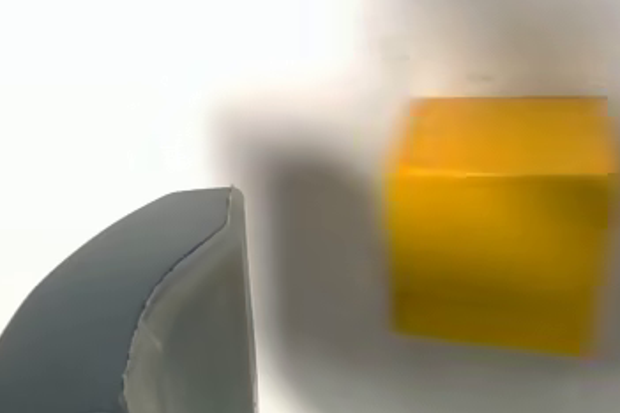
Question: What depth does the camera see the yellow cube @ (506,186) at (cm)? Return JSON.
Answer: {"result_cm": 12.2}

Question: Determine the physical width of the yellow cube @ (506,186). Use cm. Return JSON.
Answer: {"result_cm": 3.9}

